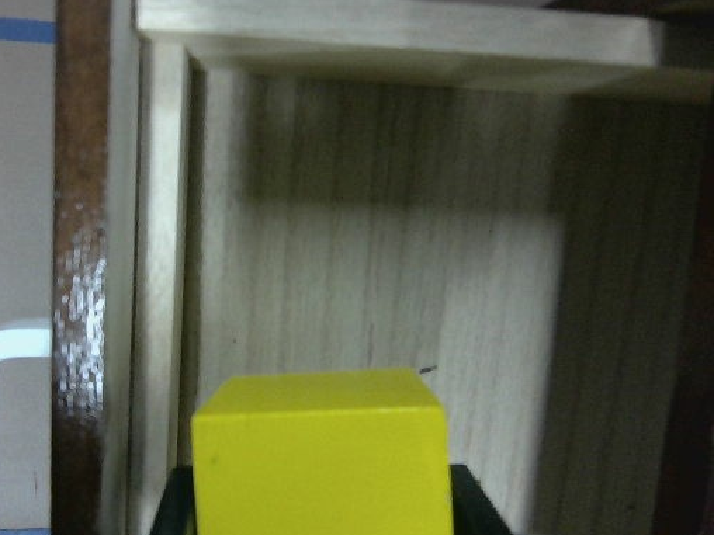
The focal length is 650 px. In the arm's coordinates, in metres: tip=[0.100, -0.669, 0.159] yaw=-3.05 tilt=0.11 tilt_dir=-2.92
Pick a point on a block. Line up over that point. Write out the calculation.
Block: at (325, 494)
Spot straight below the gripper: (318, 500)
Gap right in the image ≈ -0.005 m
Gap up in the image ≈ 0.016 m
Image right, in the arm's axes = (cos(yaw), sin(yaw)) = (cos(-3.05), sin(-3.05)) = (-0.996, -0.091)
Image up, in the arm's axes = (-sin(yaw), cos(yaw)) = (0.091, -0.996)
Move = gap right × image right + gap up × image up = -0.005 × (-0.996, -0.091) + 0.016 × (0.091, -0.996) = (0.006, -0.015) m
Goal = tip + move = (0.100, -0.669) + (0.006, -0.015) = (0.106, -0.684) m
Length of the move = √(0.006² + (-0.015)²) = 0.016 m
Lined up to begin with (within 0.02 m)? 0.016 < 0.02, so yes
